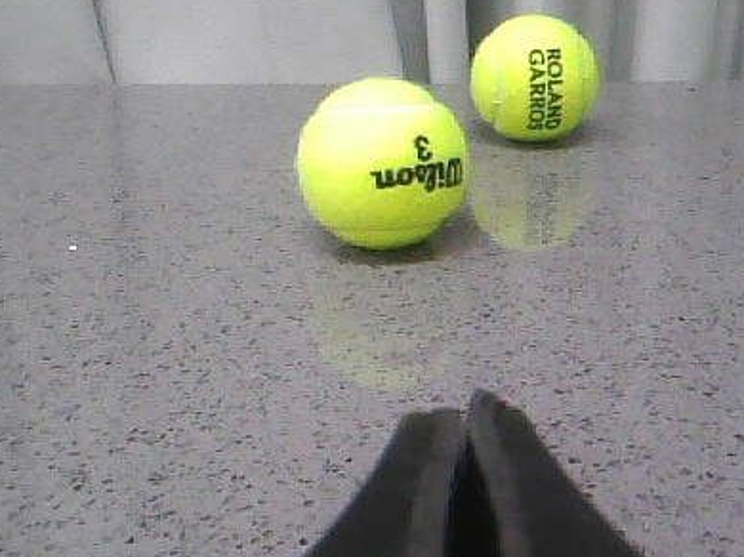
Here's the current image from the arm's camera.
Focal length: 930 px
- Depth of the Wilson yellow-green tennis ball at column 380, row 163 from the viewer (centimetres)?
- 34.6 cm
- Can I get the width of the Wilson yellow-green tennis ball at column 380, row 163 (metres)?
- 0.066 m
